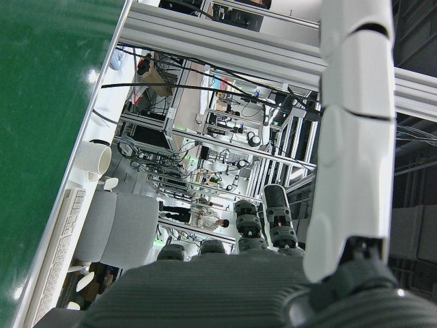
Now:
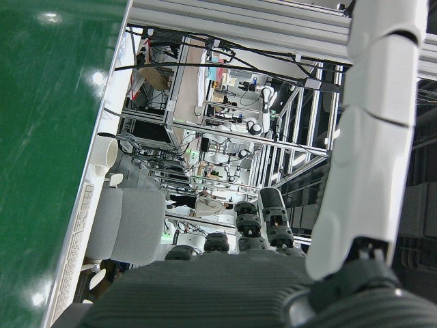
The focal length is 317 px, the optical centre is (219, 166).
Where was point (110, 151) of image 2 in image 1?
[103, 158]
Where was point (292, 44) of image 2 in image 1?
[279, 74]
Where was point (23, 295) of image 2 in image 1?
out of view
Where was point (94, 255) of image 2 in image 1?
[84, 257]
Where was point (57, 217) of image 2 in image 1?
[28, 237]
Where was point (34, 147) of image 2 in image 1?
[5, 176]
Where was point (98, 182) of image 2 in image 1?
[90, 187]
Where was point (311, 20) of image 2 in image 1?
[299, 51]
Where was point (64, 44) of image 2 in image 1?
[42, 80]
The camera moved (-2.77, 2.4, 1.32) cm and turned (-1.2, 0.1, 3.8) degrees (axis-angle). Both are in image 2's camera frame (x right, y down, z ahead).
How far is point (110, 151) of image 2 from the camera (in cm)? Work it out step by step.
Same point in image 1: (103, 158)
Lens distortion: small
Without the rotation = (103, 158) rotated by (1.2, -0.1, -3.8) degrees = (102, 159)
Shift in x = 102 - 110 = -8 px, too small to triangulate
Depth by eye ~ 91.2 cm
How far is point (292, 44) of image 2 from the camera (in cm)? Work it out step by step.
Same point in image 1: (279, 74)
Lens distortion: small
Without the rotation = (279, 74) rotated by (1.2, -0.1, -3.8) degrees = (272, 63)
Shift in x = 272 - 292 = -20 px
Pixels from centre = 272 - 219 = 53 px
Depth = (focal length * move right - pixels from centre * move ahead) / shift = (317 * (-2.77) - 53 * 1.32) / (-20) = (-878.09 - 69.96) / (-20) = -948.05 / (-20) = 47.4 cm
